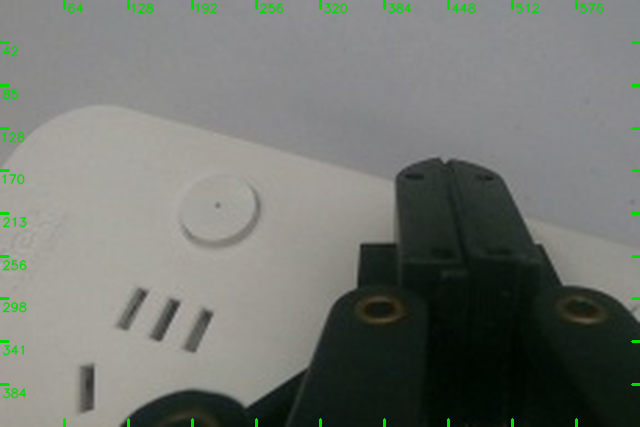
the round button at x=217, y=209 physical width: 0.015 m.
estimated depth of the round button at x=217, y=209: 0.113 m.
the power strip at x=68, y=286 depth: 0.106 m.
